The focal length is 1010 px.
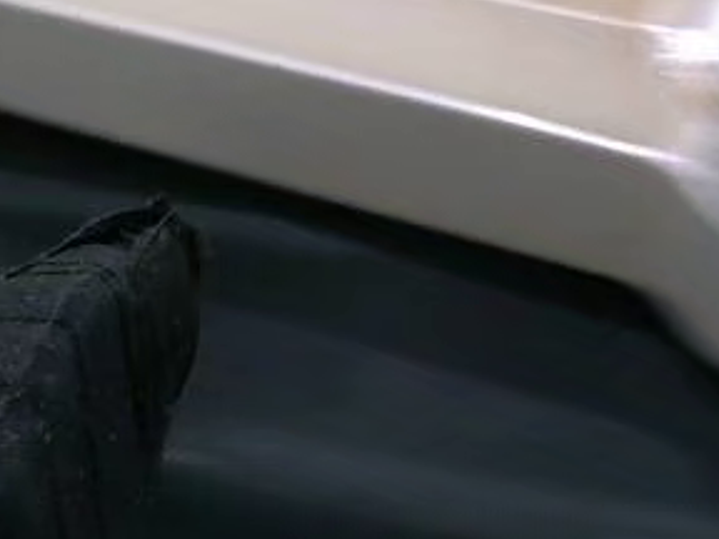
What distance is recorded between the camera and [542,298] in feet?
0.647

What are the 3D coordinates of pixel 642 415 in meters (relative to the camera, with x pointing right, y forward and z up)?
(0.050, 0.178, -0.025)

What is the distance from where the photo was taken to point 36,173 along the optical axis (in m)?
0.229

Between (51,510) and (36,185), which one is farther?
(36,185)

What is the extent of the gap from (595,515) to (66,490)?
110 mm

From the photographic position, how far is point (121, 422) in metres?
0.086

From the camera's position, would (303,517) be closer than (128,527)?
No

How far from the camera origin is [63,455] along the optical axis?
0.248 feet

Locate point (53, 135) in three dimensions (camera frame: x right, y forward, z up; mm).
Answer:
(-70, 238, 31)

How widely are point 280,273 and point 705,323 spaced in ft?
0.266

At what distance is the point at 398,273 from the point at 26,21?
0.314 feet

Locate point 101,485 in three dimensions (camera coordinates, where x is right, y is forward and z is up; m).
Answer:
(-0.020, 0.082, -0.016)

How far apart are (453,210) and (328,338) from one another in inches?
1.34

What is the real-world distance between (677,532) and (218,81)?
0.117 meters

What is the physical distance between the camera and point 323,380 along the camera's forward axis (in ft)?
0.609

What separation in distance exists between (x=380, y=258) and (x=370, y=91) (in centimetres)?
3.6

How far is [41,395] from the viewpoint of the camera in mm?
73

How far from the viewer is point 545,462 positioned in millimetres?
173

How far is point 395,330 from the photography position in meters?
0.193

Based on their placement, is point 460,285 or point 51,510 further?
point 460,285

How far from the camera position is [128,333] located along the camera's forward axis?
0.088m
